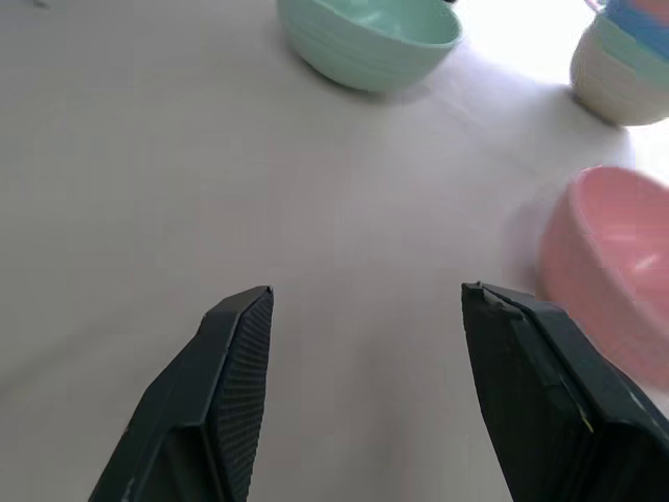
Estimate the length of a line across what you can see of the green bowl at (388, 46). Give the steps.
Real size ≈ 10.3 cm
Edges: (292, 46), (454, 46)
Apparent size = 454 − 292 = 162 px
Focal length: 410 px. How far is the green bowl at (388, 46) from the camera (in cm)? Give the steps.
Distance = focal length × real size / apparent size = 410 × 10.3 / 162 = 26.1 cm
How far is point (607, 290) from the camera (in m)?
0.177
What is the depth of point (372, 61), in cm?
24.7
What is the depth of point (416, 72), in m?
0.264
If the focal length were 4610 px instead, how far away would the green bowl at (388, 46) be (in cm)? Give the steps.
Distance = focal length × real size / apparent size = 4610 × 10.3 / 162 = 293.1 cm
